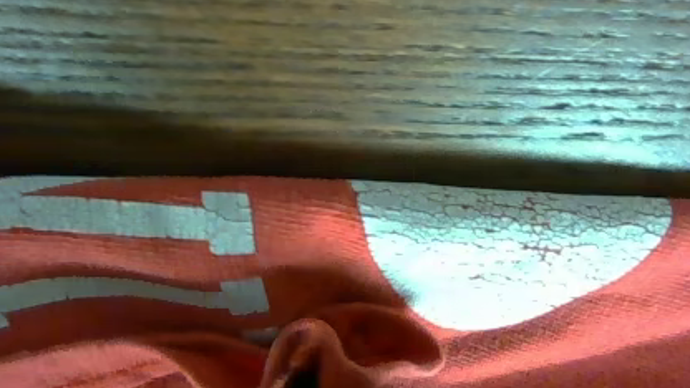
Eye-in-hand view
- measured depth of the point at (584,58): 7 centimetres
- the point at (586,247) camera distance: 8 centimetres
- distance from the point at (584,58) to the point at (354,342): 5 centimetres
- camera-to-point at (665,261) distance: 8 centimetres
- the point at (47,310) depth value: 8 centimetres
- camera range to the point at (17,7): 6 centimetres
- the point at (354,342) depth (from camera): 8 centimetres
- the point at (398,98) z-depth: 7 centimetres
